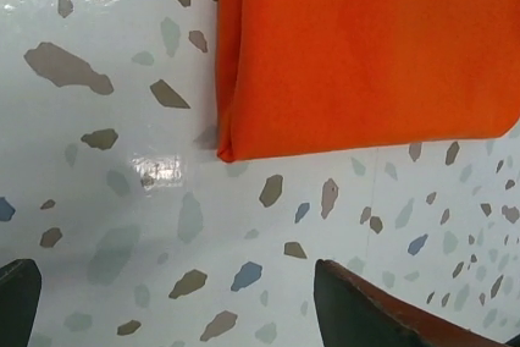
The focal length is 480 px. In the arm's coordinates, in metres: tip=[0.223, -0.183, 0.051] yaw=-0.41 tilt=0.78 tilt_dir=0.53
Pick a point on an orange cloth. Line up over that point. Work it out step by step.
Orange cloth: at (376, 18)
Spot straight below the gripper: (120, 230)
Offset right in the picture ≈ 0.114 m
Offset up in the picture ≈ 0.083 m
Picture right, in the arm's axes = (cos(yaw), sin(yaw)) = (cos(-0.41), sin(-0.41)) = (0.917, -0.399)
Picture up, in the arm's axes = (-sin(yaw), cos(yaw)) = (0.399, 0.917)
Move = offset right · picture right + offset up · picture up = 0.114 · (0.917, -0.399) + 0.083 · (0.399, 0.917) = (0.138, 0.031) m
New position = tip + move = (0.223, -0.183) + (0.138, 0.031) = (0.361, -0.152) m
Length of the move = √(0.138² + 0.031²) = 0.141 m
Lined up before the move (within 0.02 m)? 0.141 ≥ 0.02, so no
